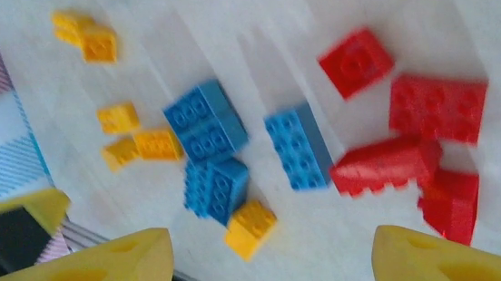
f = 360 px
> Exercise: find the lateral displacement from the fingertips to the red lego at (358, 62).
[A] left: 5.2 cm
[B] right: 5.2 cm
B
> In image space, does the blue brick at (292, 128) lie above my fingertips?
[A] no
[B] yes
B
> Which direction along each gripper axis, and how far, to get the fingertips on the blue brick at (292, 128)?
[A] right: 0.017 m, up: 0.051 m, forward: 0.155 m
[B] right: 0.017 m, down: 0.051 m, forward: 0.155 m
B
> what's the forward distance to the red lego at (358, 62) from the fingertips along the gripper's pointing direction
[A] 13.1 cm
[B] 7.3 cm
A
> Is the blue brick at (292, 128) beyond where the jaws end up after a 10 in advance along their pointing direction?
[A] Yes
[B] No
B
